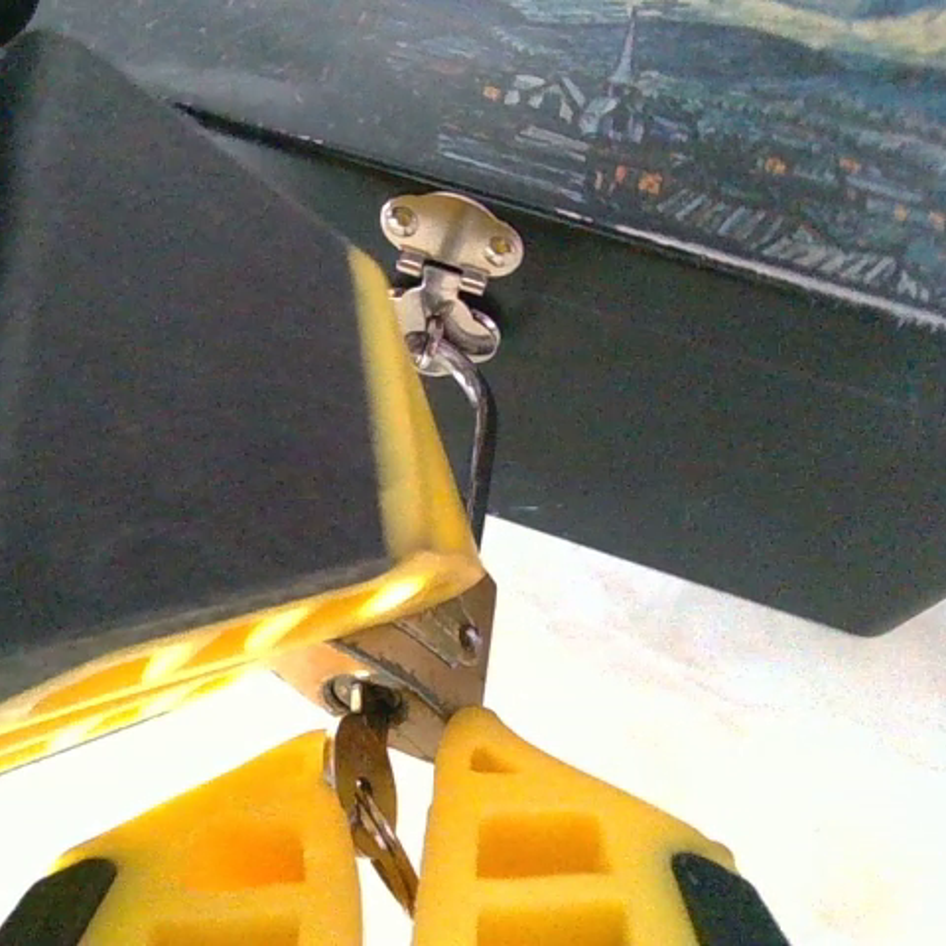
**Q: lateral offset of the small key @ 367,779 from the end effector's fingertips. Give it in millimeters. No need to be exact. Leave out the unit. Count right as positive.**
-1

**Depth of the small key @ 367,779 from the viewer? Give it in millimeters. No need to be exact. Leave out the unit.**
79

